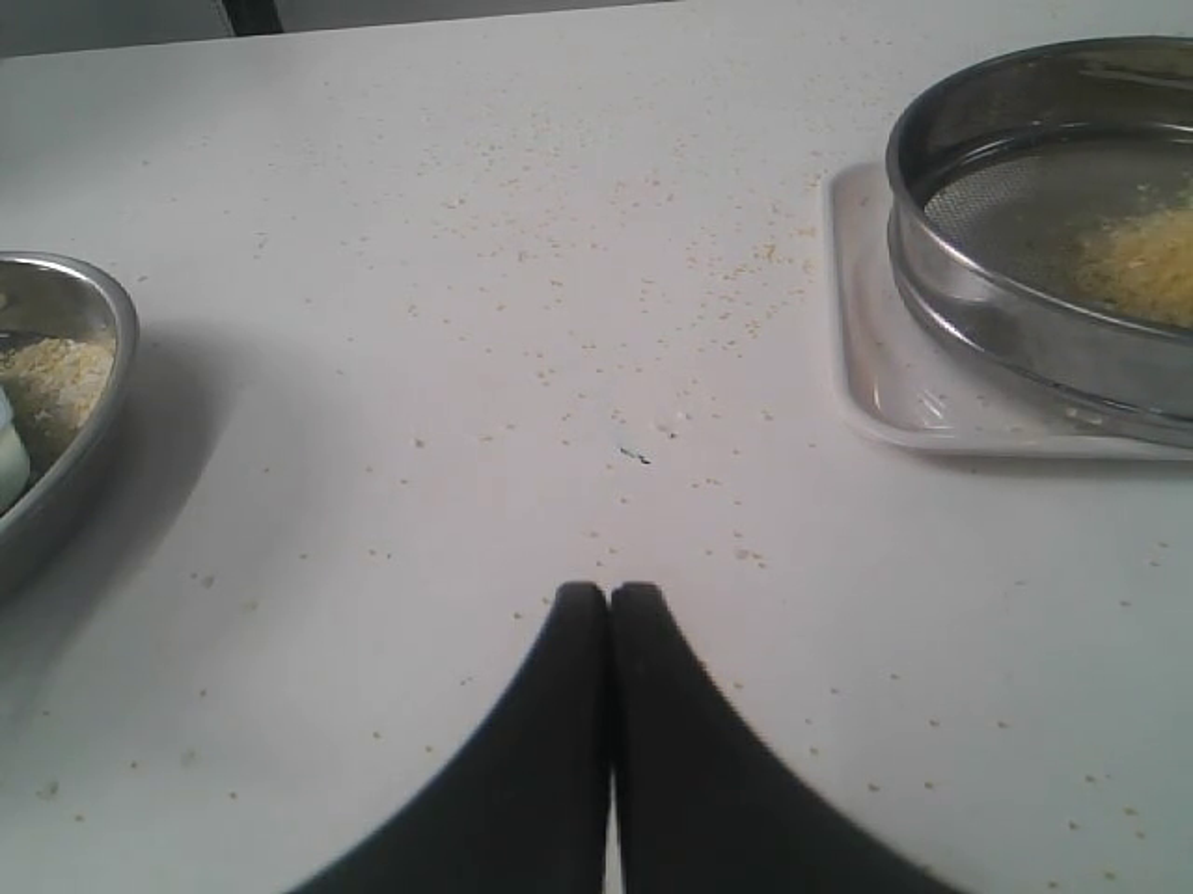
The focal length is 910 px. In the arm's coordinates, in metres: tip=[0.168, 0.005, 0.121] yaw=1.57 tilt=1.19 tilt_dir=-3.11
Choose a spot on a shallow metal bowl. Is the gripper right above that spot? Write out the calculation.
Shallow metal bowl: at (56, 297)
Going straight down, the gripper lands: below the picture
Error right in the picture ≈ -0.238 m
Error up in the picture ≈ 0.255 m
Picture right, in the arm's axes = (cos(yaw), sin(yaw)) = (cos(1.57), sin(1.57)) = (0.001, 1.000)
Picture up, in the arm's axes = (-sin(yaw), cos(yaw)) = (-1.000, 0.001)
Move = error right × picture right + error up × picture up = -0.238 × (0.001, 1.000) + 0.255 × (-1.000, 0.001) = (-0.255, -0.238) m
Goal = tip + move = (0.168, 0.005) + (-0.255, -0.238) = (-0.087, -0.233) m
Length of the move = √((-0.255)² + (-0.238)²) = 0.349 m
Lined up (within 0.02 m)? 0.349 ≥ 0.02, so no
